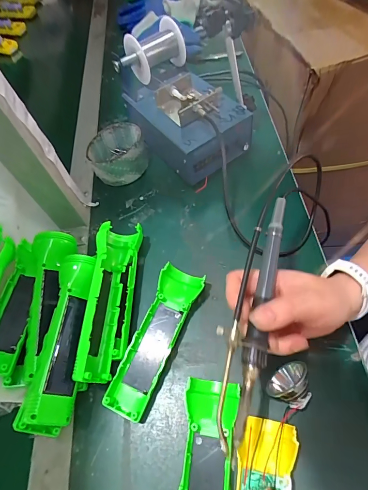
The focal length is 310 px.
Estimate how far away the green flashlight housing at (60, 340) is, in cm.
31.5
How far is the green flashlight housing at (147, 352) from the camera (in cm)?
34.0
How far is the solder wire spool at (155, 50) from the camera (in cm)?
46.5
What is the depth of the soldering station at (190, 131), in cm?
46.5
